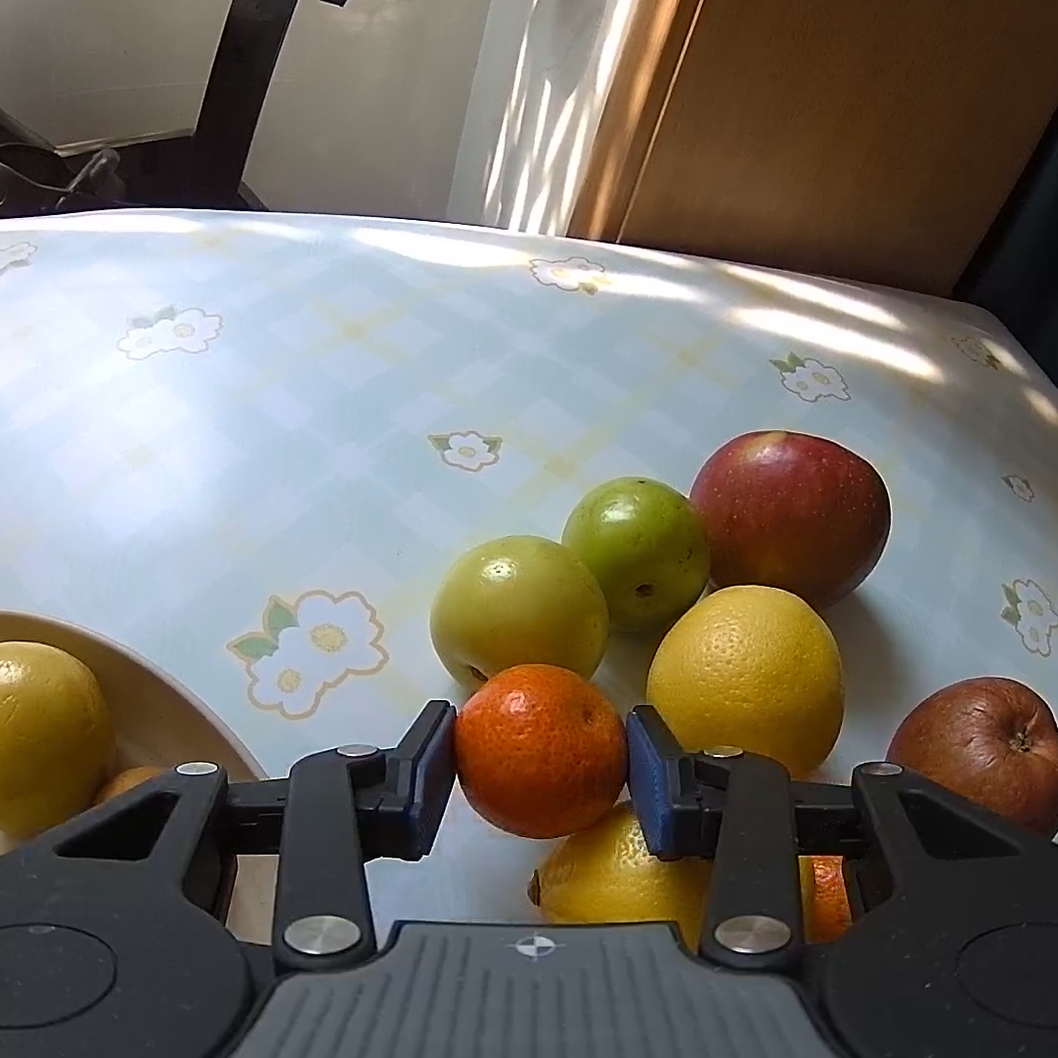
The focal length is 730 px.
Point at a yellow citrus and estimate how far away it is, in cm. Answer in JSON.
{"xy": [23, 736], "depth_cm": 12.2}
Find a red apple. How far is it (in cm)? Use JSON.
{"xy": [791, 516], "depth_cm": 21.8}
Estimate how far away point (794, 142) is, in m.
0.40
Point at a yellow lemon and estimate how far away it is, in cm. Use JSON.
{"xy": [610, 878], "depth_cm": 13.4}
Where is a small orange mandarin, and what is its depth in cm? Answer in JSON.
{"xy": [542, 756], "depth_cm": 12.9}
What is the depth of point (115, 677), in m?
0.15
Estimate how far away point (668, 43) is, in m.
0.34
